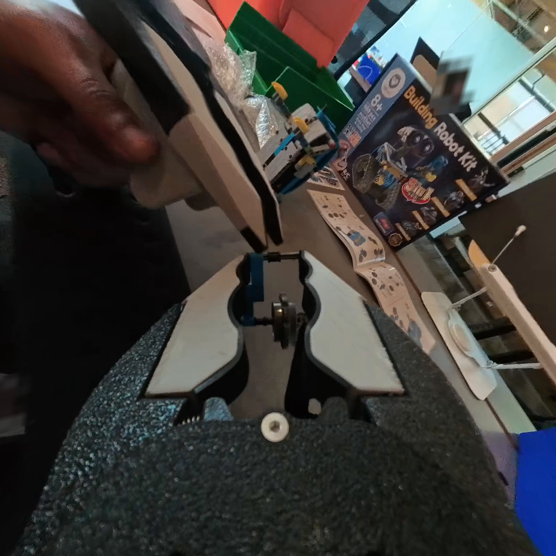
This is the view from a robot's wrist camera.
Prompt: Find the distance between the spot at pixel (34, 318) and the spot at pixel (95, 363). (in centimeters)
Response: about 4.1 cm

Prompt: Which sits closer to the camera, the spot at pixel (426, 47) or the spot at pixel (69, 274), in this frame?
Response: the spot at pixel (69, 274)

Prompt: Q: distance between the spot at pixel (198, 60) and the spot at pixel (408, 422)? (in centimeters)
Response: about 19.2 cm

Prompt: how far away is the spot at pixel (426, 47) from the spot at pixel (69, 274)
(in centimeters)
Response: about 245.9 cm

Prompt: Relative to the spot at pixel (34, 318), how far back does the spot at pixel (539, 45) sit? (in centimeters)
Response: about 299.1 cm

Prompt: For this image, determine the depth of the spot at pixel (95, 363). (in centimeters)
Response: about 13.7 cm

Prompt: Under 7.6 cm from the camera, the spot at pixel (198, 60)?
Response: no

